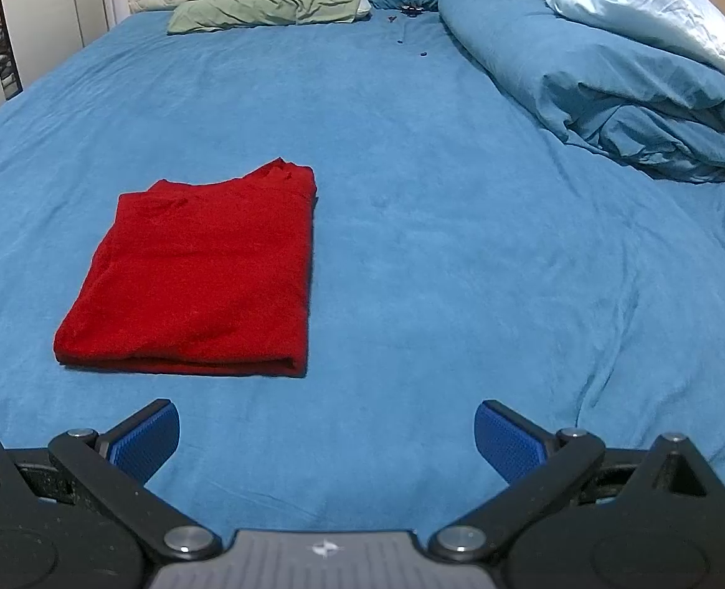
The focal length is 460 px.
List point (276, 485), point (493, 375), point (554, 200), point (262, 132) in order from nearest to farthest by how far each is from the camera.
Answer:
point (276, 485) < point (493, 375) < point (554, 200) < point (262, 132)

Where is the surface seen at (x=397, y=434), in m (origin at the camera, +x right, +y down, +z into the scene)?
(0.025, 0.097, 0.314)

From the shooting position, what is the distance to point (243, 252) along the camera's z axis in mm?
434

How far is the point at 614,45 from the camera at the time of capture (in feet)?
1.963

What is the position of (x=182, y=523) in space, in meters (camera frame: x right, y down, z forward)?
(-0.027, 0.035, 0.060)

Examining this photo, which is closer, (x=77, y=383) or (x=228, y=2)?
(x=77, y=383)

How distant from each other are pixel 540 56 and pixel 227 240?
0.606 metres

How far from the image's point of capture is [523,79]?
0.702 meters

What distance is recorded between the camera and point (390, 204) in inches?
21.46

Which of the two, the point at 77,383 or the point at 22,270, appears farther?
the point at 22,270

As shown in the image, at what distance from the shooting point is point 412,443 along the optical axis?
0.308 metres

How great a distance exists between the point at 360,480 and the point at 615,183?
54.4 cm

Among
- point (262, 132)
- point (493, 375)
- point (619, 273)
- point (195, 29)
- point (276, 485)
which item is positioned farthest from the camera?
point (195, 29)

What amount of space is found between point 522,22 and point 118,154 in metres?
0.789

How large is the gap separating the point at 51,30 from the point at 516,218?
5.790 feet

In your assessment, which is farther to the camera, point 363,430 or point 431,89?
point 431,89

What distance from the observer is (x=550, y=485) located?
2.85 inches

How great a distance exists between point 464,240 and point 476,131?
0.300m

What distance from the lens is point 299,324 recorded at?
14.51 inches

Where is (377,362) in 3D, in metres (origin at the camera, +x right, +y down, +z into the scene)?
(0.012, 0.053, 0.364)

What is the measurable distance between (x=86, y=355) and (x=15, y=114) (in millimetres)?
902

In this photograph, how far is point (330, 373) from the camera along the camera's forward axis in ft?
1.162

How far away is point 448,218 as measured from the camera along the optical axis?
1.705ft
